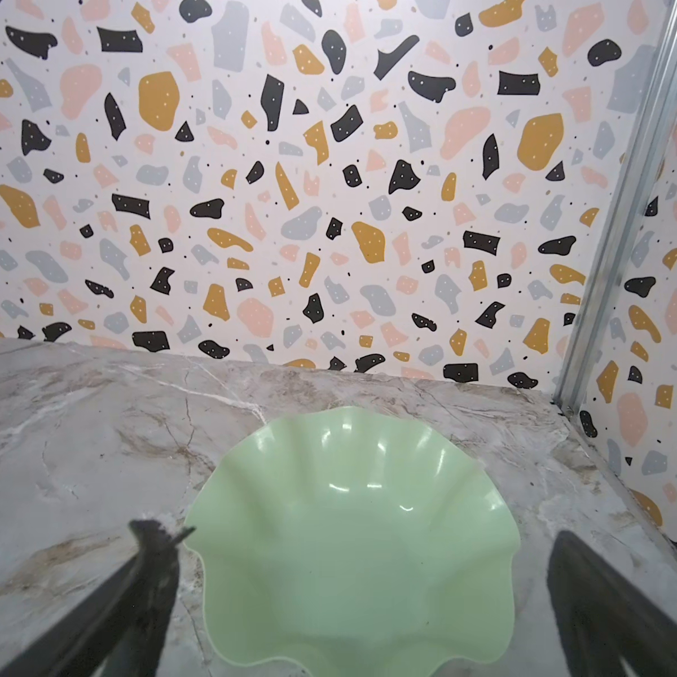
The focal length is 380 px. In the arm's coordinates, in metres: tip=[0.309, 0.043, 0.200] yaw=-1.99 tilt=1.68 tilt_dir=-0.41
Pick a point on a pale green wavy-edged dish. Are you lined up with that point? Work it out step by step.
Pale green wavy-edged dish: pixel (348, 499)
Spot straight below the gripper: below the image
Gap right in the image ≈ -0.007 m
Gap up in the image ≈ 0.203 m
Image right, in the arm's axes = (cos(yaw), sin(yaw)) = (cos(-1.99), sin(-1.99)) = (-0.407, -0.913)
Image up, in the arm's axes = (-sin(yaw), cos(yaw)) = (0.913, -0.407)
Move = gap right · image right + gap up · image up = -0.007 · (-0.407, -0.913) + 0.203 · (0.913, -0.407) = (0.188, -0.076) m
Target = tip + move = (0.309, 0.043) + (0.188, -0.076) = (0.497, -0.033) m
Length of the move = √(0.188² + (-0.076)²) = 0.203 m
Lined up (within 0.02 m)? 0.203 ≥ 0.02, so no
